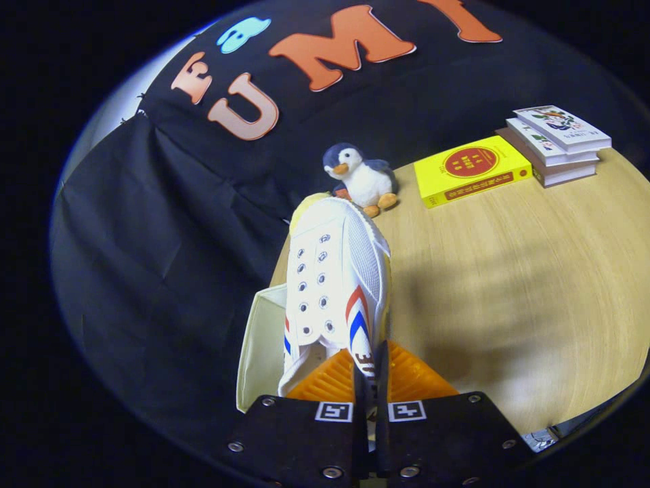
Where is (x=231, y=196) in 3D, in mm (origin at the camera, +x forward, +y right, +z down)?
(1018, -475, -269)

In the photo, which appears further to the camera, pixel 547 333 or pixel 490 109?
pixel 490 109

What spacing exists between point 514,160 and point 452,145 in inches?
12.38

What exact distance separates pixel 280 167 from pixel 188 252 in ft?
1.98

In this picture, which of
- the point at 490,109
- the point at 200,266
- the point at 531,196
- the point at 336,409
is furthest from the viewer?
the point at 200,266

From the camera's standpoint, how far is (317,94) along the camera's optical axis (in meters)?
0.57

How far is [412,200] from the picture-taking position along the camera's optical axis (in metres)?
0.51

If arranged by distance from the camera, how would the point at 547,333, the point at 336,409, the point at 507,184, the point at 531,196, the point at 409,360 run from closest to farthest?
1. the point at 336,409
2. the point at 409,360
3. the point at 547,333
4. the point at 531,196
5. the point at 507,184

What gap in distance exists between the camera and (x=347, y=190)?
1.904 feet

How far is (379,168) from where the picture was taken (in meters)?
0.50

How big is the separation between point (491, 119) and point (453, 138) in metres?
0.16

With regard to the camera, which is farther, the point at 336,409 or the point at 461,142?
the point at 461,142

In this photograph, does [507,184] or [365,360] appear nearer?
[365,360]

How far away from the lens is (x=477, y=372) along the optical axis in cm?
19.8

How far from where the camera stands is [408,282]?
37.8 cm

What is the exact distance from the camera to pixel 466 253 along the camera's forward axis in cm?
32.8

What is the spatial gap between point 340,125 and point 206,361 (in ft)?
3.99

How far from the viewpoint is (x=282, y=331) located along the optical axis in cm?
38.1

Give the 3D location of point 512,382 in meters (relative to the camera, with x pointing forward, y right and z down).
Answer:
(0.151, 0.229, 0.210)

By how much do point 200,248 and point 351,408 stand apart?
105.9cm

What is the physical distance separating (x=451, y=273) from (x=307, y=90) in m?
0.74

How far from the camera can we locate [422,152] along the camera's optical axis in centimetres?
64.9

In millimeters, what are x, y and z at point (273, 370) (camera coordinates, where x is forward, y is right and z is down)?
(322, -103, 246)
